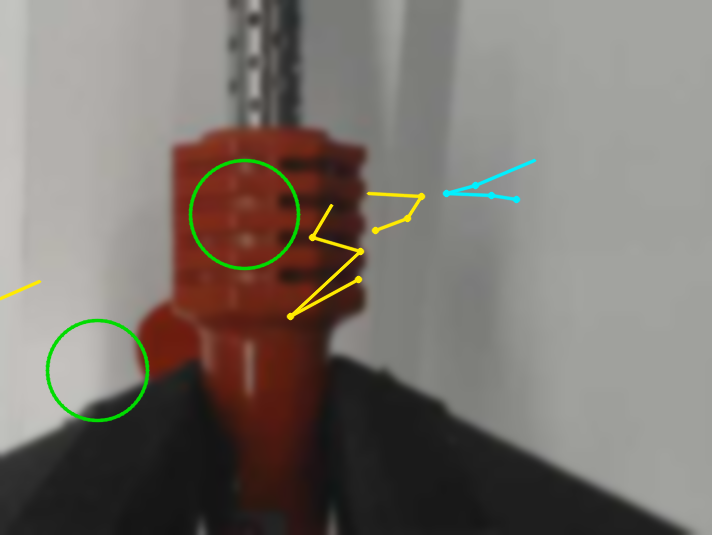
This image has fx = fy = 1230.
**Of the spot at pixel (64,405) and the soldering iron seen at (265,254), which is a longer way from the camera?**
The spot at pixel (64,405).

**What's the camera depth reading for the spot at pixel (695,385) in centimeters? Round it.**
About 22 cm.

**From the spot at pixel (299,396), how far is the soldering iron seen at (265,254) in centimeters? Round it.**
About 2 cm.

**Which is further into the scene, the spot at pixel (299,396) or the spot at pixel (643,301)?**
The spot at pixel (643,301).

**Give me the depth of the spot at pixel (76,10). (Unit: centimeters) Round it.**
About 17 cm.

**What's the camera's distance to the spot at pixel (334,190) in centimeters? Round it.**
About 15 cm.

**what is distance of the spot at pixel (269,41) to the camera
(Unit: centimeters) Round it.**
About 16 cm.

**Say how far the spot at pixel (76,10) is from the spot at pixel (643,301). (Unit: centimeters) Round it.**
About 11 cm.

